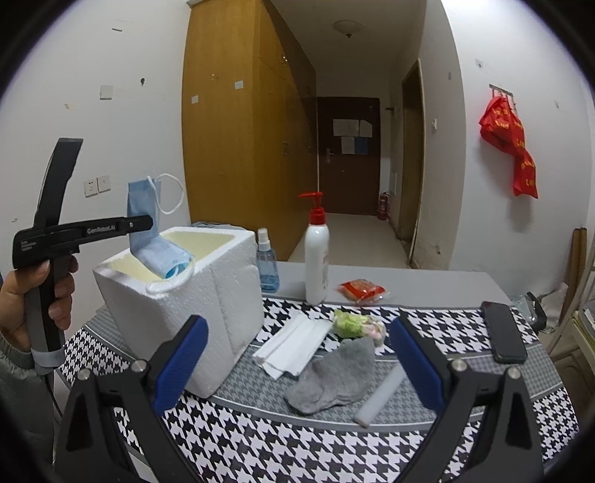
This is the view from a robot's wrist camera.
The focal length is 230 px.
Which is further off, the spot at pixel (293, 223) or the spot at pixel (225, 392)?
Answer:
the spot at pixel (293, 223)
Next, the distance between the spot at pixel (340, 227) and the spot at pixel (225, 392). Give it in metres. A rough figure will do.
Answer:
3.1 metres
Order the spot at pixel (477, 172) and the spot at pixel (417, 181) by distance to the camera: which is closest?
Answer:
the spot at pixel (477, 172)
